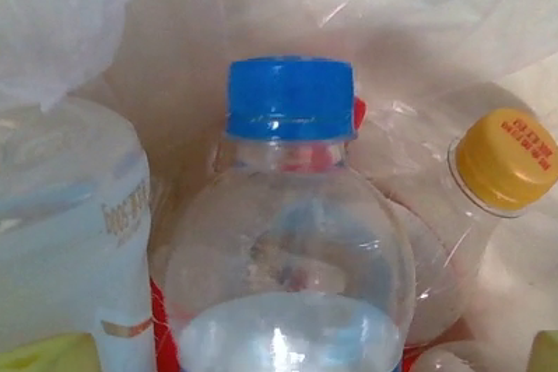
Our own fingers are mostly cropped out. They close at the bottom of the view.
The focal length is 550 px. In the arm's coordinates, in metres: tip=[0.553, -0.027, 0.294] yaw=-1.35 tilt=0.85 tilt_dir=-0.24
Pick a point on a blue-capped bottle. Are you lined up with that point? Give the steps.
Blue-capped bottle: at (305, 368)
Going straight down, the gripper lands at: (242, 349)
Offset right in the image ≈ 0.012 m
Offset up in the image ≈ -0.004 m
Image right, in the arm's axes = (cos(yaw), sin(yaw)) = (cos(-1.35), sin(-1.35)) = (0.219, -0.976)
Image up, in the arm's axes = (-sin(yaw), cos(yaw)) = (0.976, 0.219)
Move = offset right × image right + offset up × image up = 0.012 × (0.219, -0.976) + (-0.004) × (0.976, 0.219) = (-0.001, -0.013) m
New position = tip + move = (0.553, -0.027) + (-0.001, -0.013) = (0.552, -0.040) m
Distance to move = √((-0.001)² + (-0.013)²) = 0.013 m
Lined up (within 0.02 m)? 0.013 < 0.02, so yes
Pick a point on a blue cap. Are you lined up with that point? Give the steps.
Blue cap: at (285, 98)
Going straight down, the gripper lands at: (242, 349)
Offset right in the image ≈ 0.002 m
Offset up in the image ≈ 0.055 m
Image right, in the arm's axes = (cos(yaw), sin(yaw)) = (cos(-1.35), sin(-1.35)) = (0.219, -0.976)
Image up, in the arm's axes = (-sin(yaw), cos(yaw)) = (0.976, 0.219)
Move = offset right × image right + offset up × image up = 0.002 × (0.219, -0.976) + 0.055 × (0.976, 0.219) = (0.054, 0.010) m
New position = tip + move = (0.553, -0.027) + (0.054, 0.010) = (0.607, -0.017) m
Distance to move = √(0.054² + 0.010²) = 0.055 m
Lined up (within 0.02 m)? 0.055 ≥ 0.02, so no
